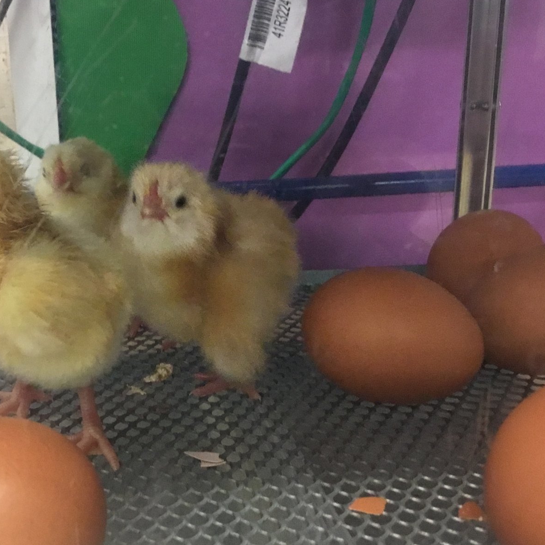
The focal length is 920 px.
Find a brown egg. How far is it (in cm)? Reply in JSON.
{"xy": [391, 336], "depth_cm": 27.4}
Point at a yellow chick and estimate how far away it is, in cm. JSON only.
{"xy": [5, 274], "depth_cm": 25.1}
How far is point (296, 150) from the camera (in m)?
0.386
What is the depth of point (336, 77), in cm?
38.0
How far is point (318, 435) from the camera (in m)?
0.275
